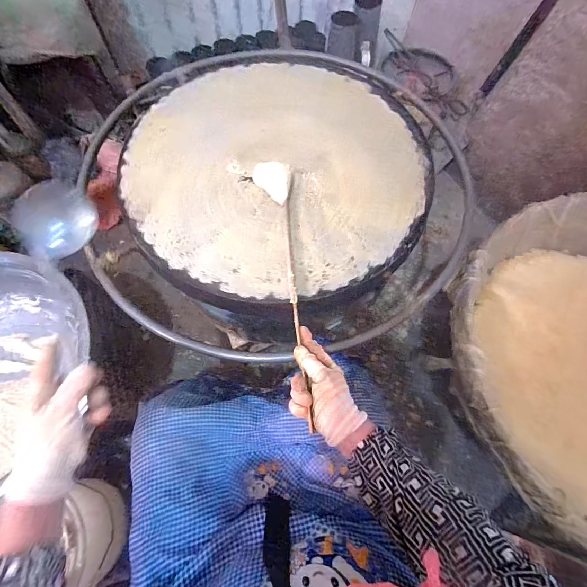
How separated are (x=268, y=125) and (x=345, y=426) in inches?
24.08

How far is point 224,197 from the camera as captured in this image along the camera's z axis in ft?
2.047

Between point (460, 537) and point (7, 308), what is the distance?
41.86 inches

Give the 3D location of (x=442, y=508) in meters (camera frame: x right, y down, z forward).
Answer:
(0.157, 0.226, 0.334)

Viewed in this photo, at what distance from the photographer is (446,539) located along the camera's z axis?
0.321 m

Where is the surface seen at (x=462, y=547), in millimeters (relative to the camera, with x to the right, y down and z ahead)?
(166, 249, 311)

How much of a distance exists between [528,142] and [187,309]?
1.358 metres

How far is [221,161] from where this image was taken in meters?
0.658

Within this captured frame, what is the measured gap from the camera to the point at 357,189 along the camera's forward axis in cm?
63.5

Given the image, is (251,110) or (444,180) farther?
(444,180)

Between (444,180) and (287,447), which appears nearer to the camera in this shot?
(287,447)

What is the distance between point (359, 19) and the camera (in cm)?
106.6

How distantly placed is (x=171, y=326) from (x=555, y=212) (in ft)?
3.742

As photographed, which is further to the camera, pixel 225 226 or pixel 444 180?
pixel 444 180

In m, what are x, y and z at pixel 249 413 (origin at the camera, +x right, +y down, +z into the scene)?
(-0.077, 0.209, 0.552)

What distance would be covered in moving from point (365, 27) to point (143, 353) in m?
1.311

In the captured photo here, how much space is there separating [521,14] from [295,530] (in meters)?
1.575

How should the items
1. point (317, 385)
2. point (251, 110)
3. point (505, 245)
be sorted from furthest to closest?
1. point (505, 245)
2. point (251, 110)
3. point (317, 385)

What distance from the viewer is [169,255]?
0.565m

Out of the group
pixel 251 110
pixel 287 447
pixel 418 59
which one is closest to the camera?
pixel 287 447

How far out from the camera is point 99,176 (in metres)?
1.073

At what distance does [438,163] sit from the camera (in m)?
1.236

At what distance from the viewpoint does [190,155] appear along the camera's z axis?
26.44 inches
